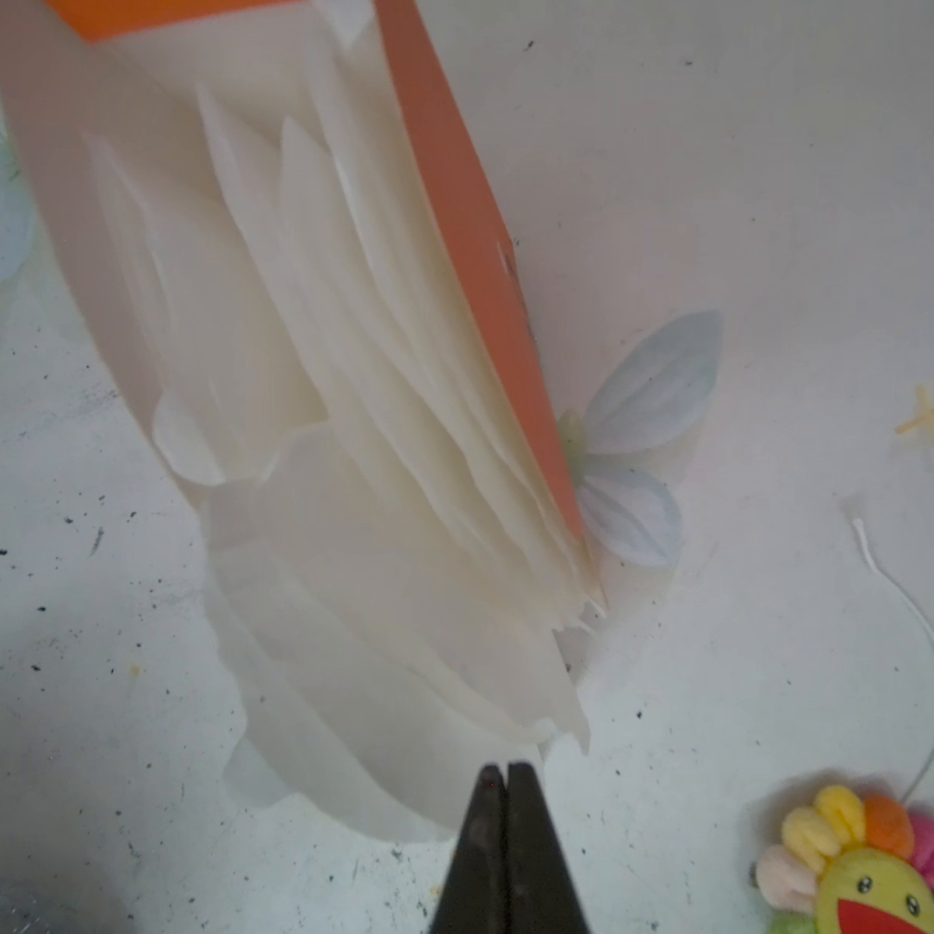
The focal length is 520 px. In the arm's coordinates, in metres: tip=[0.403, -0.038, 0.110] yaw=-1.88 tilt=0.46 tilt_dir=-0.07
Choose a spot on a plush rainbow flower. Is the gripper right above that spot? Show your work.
Plush rainbow flower: at (872, 865)
Where the gripper would land: (531, 633)
Gap right in the picture ≈ 0.112 m
Gap up in the picture ≈ -0.066 m
Picture right, in the arm's axes = (cos(yaw), sin(yaw)) = (cos(-1.88), sin(-1.88)) = (-0.304, -0.953)
Picture up, in the arm's axes = (-sin(yaw), cos(yaw)) = (0.953, -0.304)
Move = gap right × picture right + gap up × picture up = 0.112 × (-0.304, -0.953) + (-0.066) × (0.953, -0.304) = (-0.097, -0.087) m
Target = tip + move = (0.403, -0.038) + (-0.097, -0.087) = (0.306, -0.125) m
Length of the move = √((-0.097)² + (-0.087)²) = 0.130 m
Lined up (within 0.02 m)? 0.130 ≥ 0.02, so no
